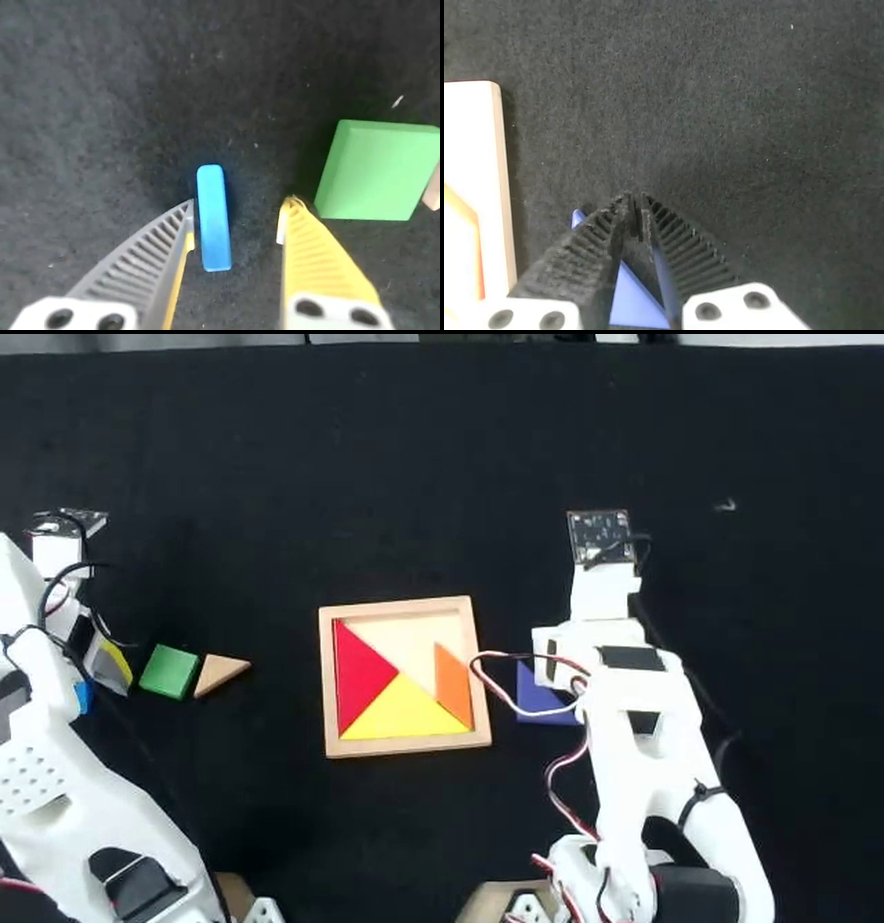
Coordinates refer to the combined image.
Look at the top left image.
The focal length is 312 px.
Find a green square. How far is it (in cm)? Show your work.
Pixel: (375, 172)
Endpoints: (324, 168), (431, 175)
Apparent size = √((431 - 324)² + (175 - 168)²) = 107 px
Physical size ≈ 3.6 cm
Depth = focal length · physical size / apparent size = 312 · 3.6 / 107 = 10.5 cm
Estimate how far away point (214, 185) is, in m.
0.104
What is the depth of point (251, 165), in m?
0.105
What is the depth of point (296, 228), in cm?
10.5
